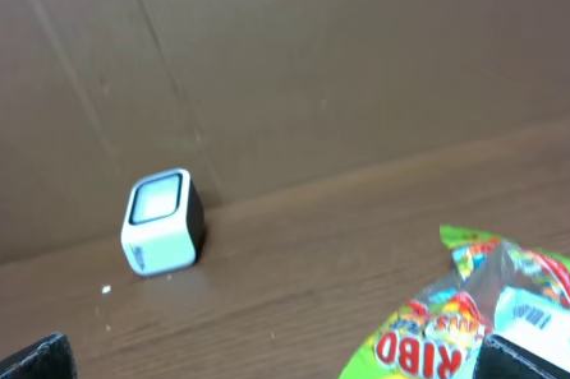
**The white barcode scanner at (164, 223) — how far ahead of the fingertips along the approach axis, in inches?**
15.0 in

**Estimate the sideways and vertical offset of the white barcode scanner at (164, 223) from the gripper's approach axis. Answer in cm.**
Left by 13.5 cm and down by 16.1 cm

